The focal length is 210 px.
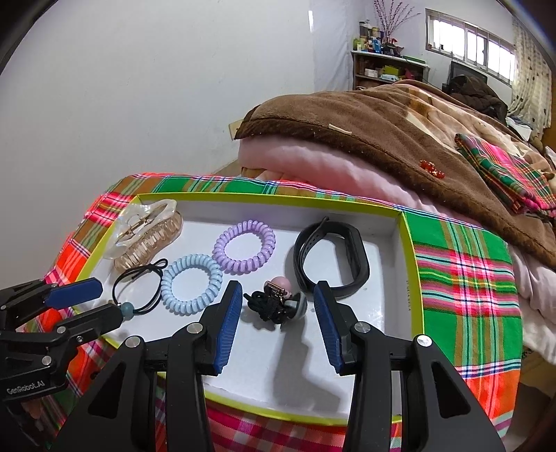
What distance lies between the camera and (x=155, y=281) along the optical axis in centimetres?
16.9

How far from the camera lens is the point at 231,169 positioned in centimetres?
114.6

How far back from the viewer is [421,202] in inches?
10.24

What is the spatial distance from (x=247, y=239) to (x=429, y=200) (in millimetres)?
267

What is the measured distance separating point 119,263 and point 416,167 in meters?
0.408

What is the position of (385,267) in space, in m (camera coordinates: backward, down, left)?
(-0.154, 0.027, -0.087)

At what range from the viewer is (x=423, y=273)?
0.145m

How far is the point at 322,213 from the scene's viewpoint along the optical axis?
0.570 ft

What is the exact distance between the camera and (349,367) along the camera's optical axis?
6.2cm

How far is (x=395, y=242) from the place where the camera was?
154 mm

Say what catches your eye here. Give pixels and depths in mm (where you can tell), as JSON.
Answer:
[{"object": "teal bead", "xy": [127, 309], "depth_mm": 139}, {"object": "purple coil tie", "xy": [244, 246]}, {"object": "black wristband", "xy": [330, 257], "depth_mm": 167}, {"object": "blue coil tie", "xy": [192, 283]}]

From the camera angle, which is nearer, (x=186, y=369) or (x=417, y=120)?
(x=186, y=369)

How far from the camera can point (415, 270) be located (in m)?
0.117

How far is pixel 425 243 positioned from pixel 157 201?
0.915 ft

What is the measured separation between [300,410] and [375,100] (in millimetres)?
575

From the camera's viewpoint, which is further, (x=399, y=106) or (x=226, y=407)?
(x=399, y=106)

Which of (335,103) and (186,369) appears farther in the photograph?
(335,103)

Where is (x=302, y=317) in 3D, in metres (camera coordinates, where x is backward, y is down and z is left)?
(-0.137, 0.057, -0.018)
